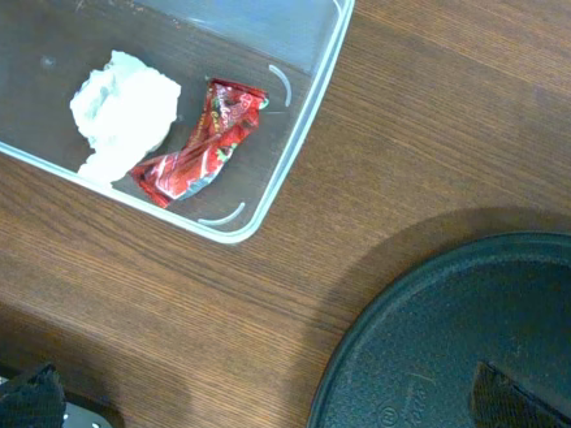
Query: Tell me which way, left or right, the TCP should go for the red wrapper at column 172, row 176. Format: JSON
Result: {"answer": "left"}
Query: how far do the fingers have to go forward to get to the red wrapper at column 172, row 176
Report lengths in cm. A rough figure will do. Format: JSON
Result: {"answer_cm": 21}
